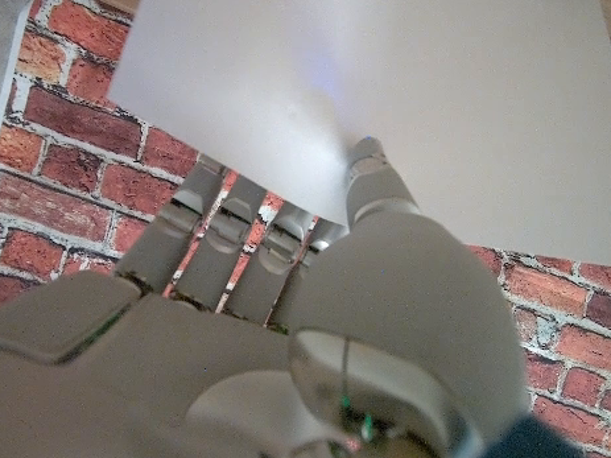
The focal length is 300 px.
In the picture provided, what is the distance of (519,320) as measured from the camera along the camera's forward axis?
0.57 meters

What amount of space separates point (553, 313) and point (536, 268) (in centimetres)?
8.7

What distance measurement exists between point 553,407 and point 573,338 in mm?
125

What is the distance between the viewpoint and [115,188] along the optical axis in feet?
1.48

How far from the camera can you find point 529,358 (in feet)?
1.91

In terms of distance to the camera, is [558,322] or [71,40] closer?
[71,40]

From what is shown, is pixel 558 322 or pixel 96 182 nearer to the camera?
pixel 96 182

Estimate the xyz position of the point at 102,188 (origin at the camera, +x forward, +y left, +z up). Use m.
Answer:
(0.445, 0.328, 0.061)

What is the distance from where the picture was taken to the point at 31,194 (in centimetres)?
42.2

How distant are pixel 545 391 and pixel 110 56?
37.00 inches

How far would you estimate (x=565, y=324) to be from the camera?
0.59 m

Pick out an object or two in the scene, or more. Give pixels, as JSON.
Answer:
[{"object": "file", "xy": [416, 114]}]

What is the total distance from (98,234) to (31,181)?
125 millimetres

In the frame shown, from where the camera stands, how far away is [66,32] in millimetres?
435

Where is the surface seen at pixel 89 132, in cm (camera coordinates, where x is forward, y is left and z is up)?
(44.6, 34.8, 14.3)

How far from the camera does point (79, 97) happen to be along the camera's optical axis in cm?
44.6

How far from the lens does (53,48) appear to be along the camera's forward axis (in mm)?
429
